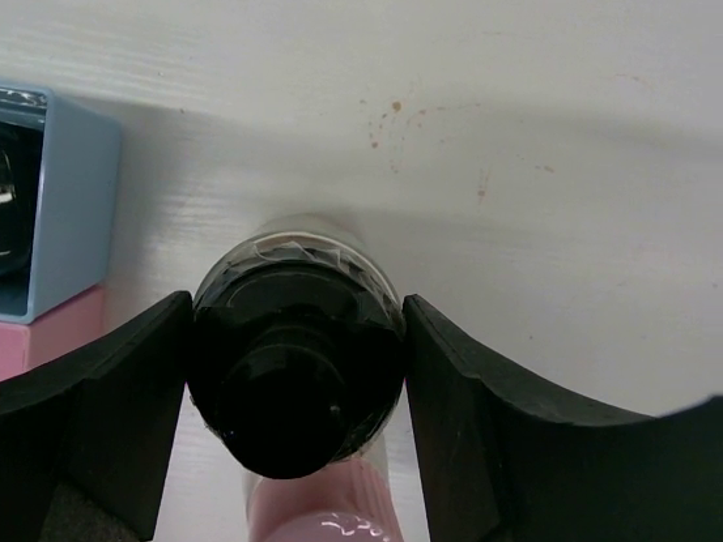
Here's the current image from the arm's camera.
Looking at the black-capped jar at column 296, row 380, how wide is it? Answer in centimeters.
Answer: 5.2 cm
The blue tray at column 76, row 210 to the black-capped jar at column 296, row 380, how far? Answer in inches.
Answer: 4.8 in
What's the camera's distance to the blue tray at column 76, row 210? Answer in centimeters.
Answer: 18.3 cm
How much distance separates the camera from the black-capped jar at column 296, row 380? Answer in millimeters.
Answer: 101 mm
